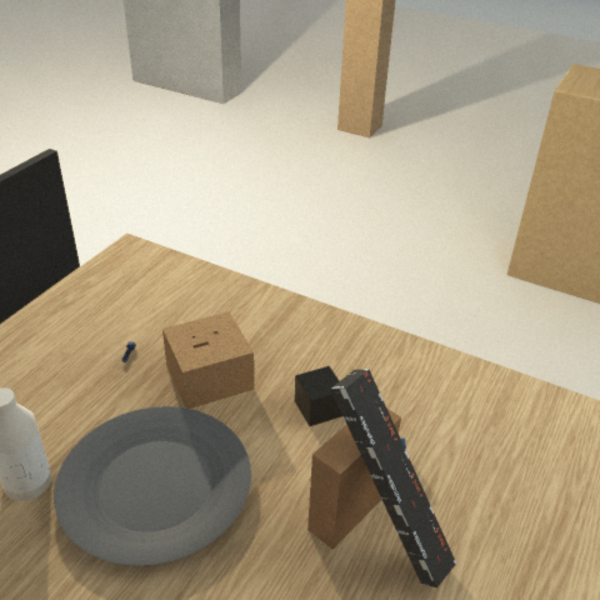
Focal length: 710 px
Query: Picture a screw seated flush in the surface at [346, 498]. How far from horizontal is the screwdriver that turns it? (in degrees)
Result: 0
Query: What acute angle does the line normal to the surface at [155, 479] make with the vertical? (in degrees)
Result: 0
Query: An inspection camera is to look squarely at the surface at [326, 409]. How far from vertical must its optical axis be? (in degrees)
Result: 90
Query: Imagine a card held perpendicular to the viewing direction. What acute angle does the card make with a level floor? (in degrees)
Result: 52
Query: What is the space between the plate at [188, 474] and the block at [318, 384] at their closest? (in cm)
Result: 10.0
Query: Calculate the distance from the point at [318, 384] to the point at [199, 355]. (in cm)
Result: 16.8
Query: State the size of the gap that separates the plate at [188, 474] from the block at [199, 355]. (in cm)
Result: 1.1
